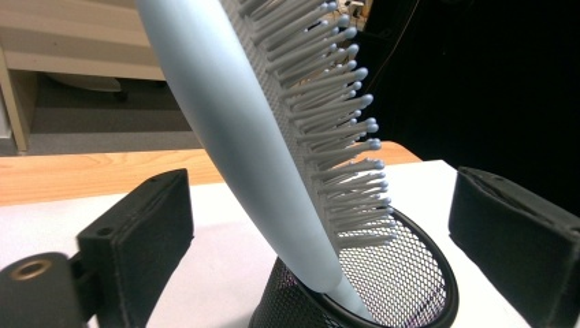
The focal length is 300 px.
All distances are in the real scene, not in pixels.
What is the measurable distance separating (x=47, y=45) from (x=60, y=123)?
0.460 metres

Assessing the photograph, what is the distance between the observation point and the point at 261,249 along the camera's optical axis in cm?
25.2

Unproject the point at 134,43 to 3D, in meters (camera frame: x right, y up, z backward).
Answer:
(-0.589, 0.459, -1.115)

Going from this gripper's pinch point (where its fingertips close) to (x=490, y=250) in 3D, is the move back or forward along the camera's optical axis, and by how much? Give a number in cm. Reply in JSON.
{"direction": "back", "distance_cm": 3.4}

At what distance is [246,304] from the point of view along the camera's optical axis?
0.207 metres

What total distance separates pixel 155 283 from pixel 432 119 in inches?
58.52

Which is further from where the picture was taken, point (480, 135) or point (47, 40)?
point (480, 135)

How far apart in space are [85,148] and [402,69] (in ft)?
4.678

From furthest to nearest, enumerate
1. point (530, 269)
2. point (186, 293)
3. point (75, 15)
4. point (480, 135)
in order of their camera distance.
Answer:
1. point (480, 135)
2. point (75, 15)
3. point (186, 293)
4. point (530, 269)

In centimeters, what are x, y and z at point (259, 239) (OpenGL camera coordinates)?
(-2.7, -6.6, -25.9)

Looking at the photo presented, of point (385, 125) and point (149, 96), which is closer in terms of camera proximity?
point (385, 125)

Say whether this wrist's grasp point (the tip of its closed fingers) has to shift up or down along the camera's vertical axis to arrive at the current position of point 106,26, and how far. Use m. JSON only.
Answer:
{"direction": "up", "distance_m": 0.494}

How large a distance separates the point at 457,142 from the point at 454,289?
1306 millimetres

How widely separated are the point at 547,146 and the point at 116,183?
1.237 m

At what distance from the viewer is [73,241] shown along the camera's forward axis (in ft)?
0.692

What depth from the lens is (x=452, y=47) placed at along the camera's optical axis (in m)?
1.265

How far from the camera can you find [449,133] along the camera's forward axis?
1296 millimetres

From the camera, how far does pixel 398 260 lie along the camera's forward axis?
17.2 cm

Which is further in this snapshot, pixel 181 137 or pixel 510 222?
pixel 181 137

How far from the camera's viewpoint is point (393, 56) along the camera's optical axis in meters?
1.269

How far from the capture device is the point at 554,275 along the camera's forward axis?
0.206 feet

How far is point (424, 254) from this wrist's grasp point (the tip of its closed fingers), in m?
0.090

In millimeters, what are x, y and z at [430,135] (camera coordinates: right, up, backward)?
(654, 132, -1386)

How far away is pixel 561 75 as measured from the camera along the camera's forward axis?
3.059ft

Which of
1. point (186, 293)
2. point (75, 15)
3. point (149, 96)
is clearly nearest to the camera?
point (186, 293)

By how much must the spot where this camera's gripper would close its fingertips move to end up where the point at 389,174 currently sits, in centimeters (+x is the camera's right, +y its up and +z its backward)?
(13.3, -0.7, -31.6)

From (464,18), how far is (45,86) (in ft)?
6.691
